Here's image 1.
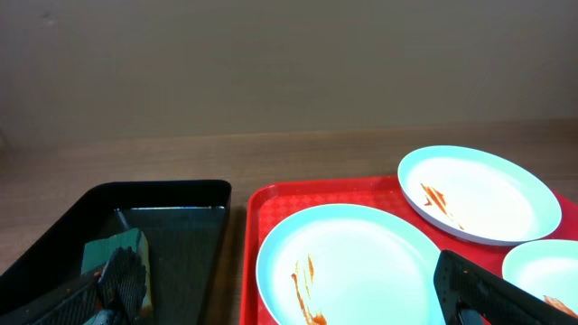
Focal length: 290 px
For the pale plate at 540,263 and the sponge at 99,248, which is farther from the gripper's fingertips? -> pale plate
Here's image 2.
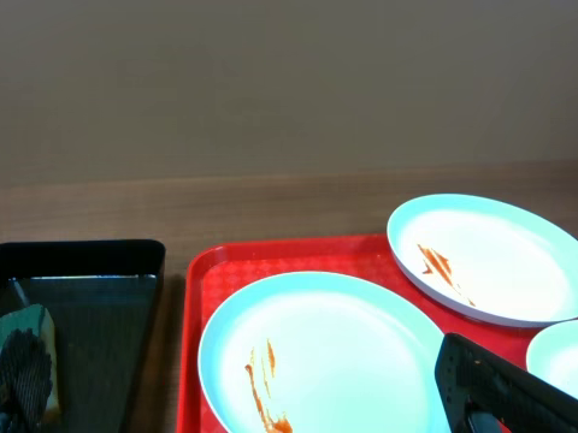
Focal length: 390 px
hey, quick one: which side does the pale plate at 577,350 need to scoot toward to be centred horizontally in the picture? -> left
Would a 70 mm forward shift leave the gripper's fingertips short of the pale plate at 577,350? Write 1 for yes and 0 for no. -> 1
